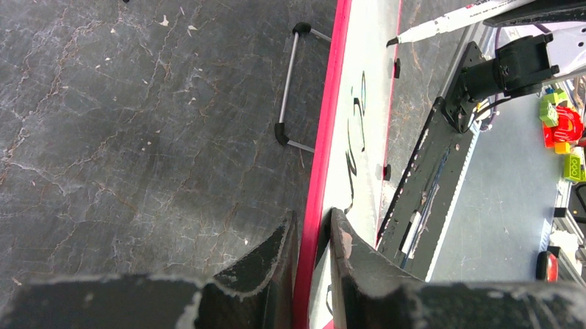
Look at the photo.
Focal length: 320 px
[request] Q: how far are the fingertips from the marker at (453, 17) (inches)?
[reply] About 5.3 in from the marker at (453, 17).
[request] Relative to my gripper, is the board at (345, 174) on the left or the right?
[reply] I'm going with right.
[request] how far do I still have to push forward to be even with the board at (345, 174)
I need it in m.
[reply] Around 0.023 m forward.
